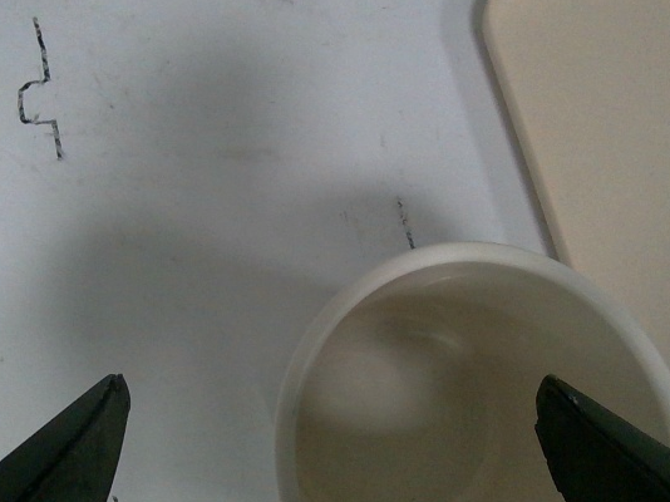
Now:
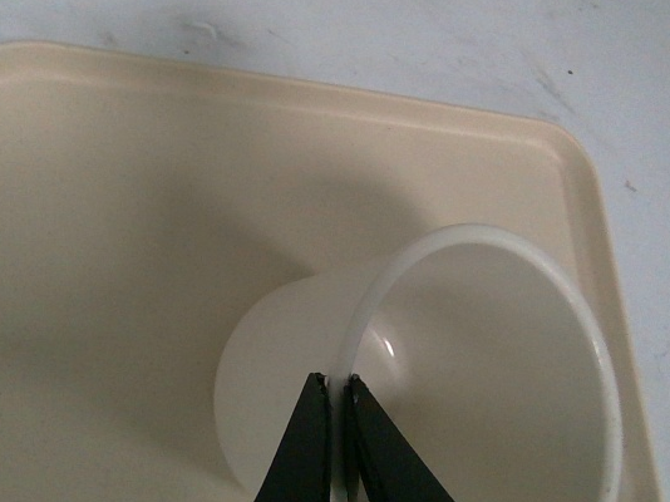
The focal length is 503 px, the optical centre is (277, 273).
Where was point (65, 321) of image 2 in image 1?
[612, 164]
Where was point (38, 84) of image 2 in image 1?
out of view
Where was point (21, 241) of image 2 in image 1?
[560, 113]
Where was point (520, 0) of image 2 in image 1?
out of view
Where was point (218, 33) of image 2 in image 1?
out of view
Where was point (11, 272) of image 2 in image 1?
[564, 137]
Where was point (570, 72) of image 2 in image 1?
out of view
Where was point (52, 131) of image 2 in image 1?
[545, 28]
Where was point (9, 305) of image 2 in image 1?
[572, 160]
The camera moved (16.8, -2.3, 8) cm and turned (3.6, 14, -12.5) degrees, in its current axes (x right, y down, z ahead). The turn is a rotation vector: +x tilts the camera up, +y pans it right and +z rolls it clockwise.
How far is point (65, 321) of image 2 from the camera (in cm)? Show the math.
Match in image 1: (612, 164)
Lens distortion: small
With the camera's turn undone = (612, 164) rotated by (-3.6, -14, 12.5) degrees = (466, 261)
Shift in x = 466 - 65 = 401 px
Pixels from centre = 466 - 277 = 189 px
Depth = (focal length * move right - pixels from centre * move ahead) / shift = (503 * 16.8 - 189 * 8) / 401 = (8450.4 - 1512) / 401 = 6938.4 / 401 = 17.3 cm
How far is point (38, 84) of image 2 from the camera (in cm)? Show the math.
Match in image 1: out of view, so can't triangulate
Depth ≈ 18.5 cm
